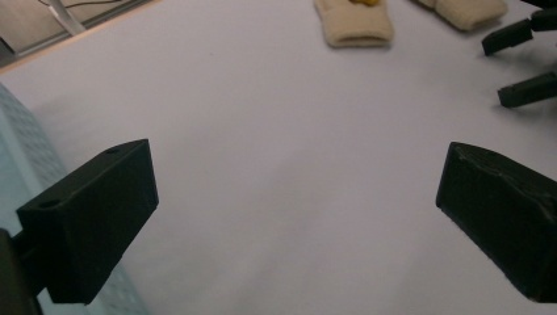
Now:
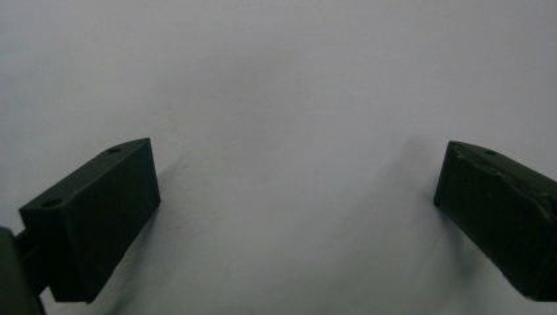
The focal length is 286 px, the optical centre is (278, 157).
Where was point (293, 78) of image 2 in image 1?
[338, 246]
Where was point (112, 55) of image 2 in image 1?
[230, 236]
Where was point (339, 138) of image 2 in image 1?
[369, 287]
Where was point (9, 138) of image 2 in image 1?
[183, 298]
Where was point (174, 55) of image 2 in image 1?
[266, 234]
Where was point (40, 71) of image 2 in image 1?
[190, 250]
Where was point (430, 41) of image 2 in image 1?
[414, 213]
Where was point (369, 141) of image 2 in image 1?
[386, 288]
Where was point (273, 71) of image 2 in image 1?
[326, 242]
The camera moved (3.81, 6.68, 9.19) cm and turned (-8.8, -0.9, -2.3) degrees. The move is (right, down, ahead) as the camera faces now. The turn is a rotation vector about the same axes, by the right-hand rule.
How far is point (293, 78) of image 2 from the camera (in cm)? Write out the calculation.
Match in image 1: (338, 246)
Lens distortion: small
Corrected for the turn = (338, 246) rotated by (8.8, 0.9, 2.3) degrees = (338, 202)
Shift in y = 202 − 78 = 124 px
Pixels from centre = 202 − 157 = 45 px
Depth = (focal length × move down − pixels from centre × move ahead) ÷ shift = (286 × 6.68 − 45 × 9.19) ÷ 124 = (1910.48 − 413.55) ÷ 124 = 1496.93 ÷ 124 = 12.1 cm
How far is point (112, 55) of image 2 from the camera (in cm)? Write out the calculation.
Match in image 1: (230, 236)
Lens distortion: small
Corrected for the turn = (230, 236) rotated by (8.8, 0.9, 2.3) degrees = (234, 188)
Shift in y = 188 − 55 = 133 px
Pixels from centre = 188 − 157 = 31 px
Depth = (focal length × move down − pixels from centre × move ahead) ÷ shift = (286 × 6.68 − 31 × 9.19) ÷ 133 = (1910.48 − 284.89) ÷ 133 = 1625.59 ÷ 133 = 12.2 cm
